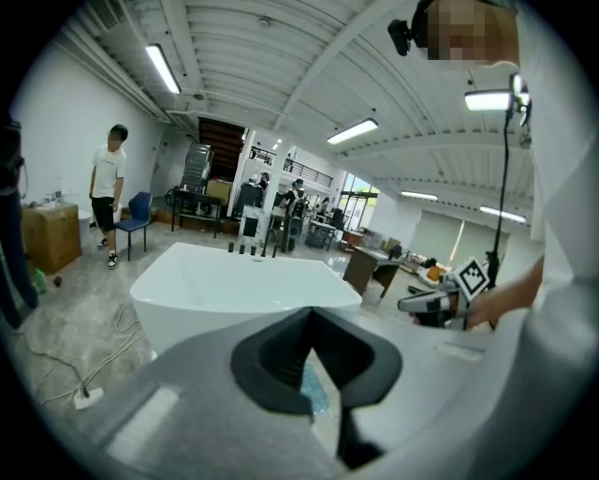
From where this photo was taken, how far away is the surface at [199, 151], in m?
roughly 2.635 metres

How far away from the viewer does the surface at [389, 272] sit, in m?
roughly 2.266 metres

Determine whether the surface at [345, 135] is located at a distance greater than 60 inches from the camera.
yes

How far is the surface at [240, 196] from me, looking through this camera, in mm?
roughly 3420 millimetres

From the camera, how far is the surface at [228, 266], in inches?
roughly 44.1 inches

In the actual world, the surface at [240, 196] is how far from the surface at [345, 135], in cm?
roughly 282.3 centimetres

